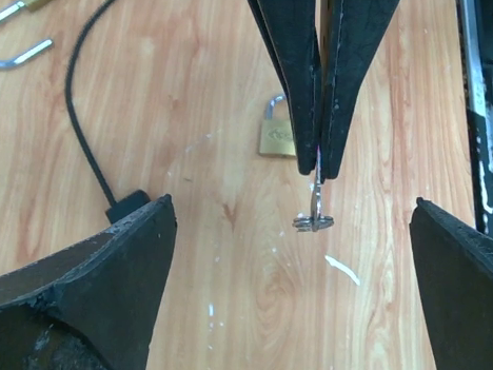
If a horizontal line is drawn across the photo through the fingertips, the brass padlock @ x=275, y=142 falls above it.
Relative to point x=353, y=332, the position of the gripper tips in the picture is higher.
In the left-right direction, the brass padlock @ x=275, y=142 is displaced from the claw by 0.7 inches left.
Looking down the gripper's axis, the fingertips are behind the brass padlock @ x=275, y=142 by 6.8 inches.
